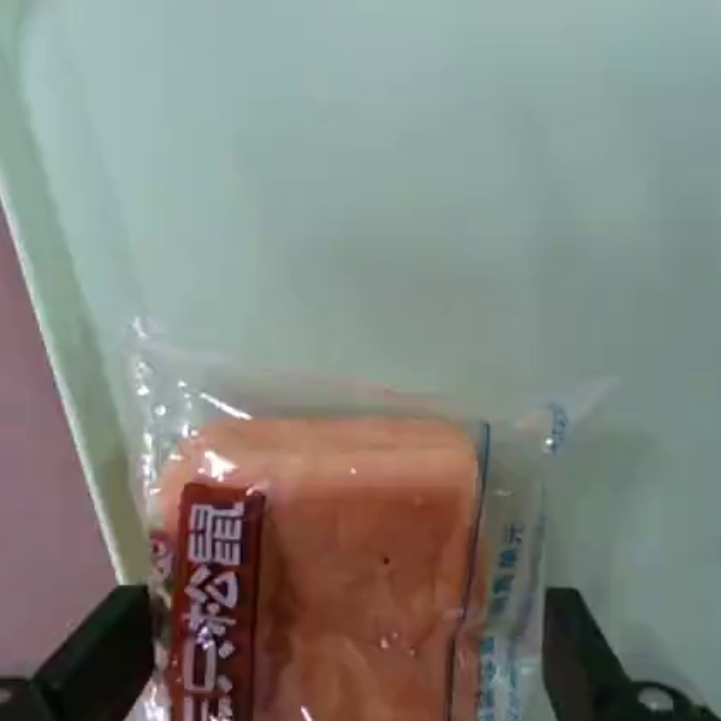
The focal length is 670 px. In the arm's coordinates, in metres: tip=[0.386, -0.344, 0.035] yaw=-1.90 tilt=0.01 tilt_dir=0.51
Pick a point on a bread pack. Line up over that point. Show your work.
Bread pack: at (332, 596)
Where the gripper would land: (351, 597)
Error right in the picture ≈ -0.003 m
Error up in the picture ≈ 0.006 m
Picture right, in the arm's axes = (cos(yaw), sin(yaw)) = (cos(-1.90), sin(-1.90)) = (-0.323, -0.946)
Picture up, in the arm's axes = (-sin(yaw), cos(yaw)) = (0.946, -0.323)
Move = error right · picture right + error up · picture up = -0.003 · (-0.323, -0.946) + 0.006 · (0.946, -0.323) = (0.007, 0.001) m
Target = tip + move = (0.386, -0.344) + (0.007, 0.001) = (0.393, -0.343) m
Distance to move = √(0.007² + 0.001²) = 0.007 m
Lined up already (within 0.02 m)? 0.007 < 0.02, so yes
